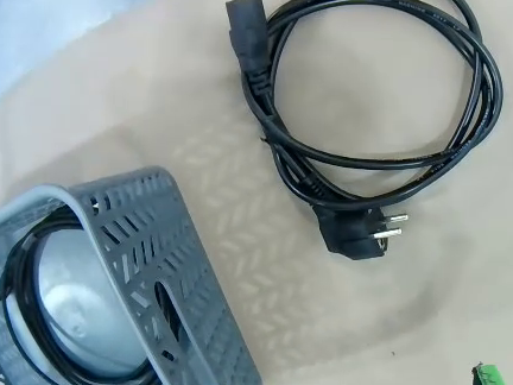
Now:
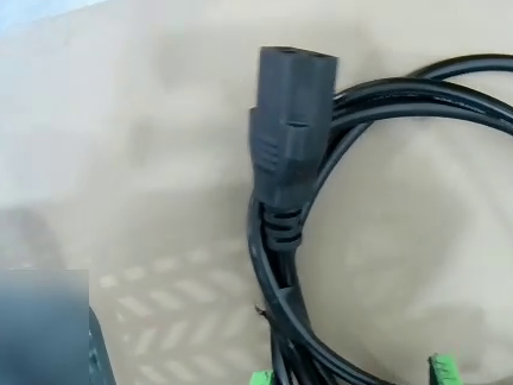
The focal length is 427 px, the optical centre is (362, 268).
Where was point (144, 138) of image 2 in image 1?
[183, 66]
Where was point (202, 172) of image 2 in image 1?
[219, 73]
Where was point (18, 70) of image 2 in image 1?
[93, 53]
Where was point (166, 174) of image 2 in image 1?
[200, 80]
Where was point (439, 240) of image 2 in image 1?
[358, 73]
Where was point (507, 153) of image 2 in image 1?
[385, 15]
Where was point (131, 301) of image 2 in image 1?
[193, 158]
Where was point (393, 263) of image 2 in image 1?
[335, 92]
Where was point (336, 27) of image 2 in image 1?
out of view
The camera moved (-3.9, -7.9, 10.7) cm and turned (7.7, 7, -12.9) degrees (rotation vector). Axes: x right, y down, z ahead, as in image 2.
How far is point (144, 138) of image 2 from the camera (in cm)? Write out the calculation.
In image 1: (183, 66)
Lens distortion: too large to triangulate
Depth by eye ~ 13.7 cm
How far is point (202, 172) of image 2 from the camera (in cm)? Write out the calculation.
In image 1: (219, 73)
Lens distortion: too large to triangulate
Depth by eye ~ 14.2 cm
